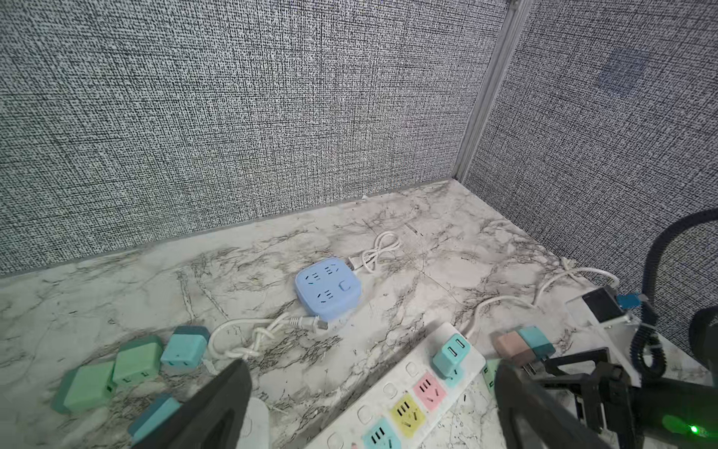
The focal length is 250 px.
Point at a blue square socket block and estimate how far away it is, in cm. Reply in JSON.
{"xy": [327, 284], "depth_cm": 41.9}
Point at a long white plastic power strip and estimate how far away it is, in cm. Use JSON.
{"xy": [375, 407], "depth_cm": 30.1}
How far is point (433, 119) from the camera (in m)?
0.699
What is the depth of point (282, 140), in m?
0.523
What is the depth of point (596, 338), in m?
0.450
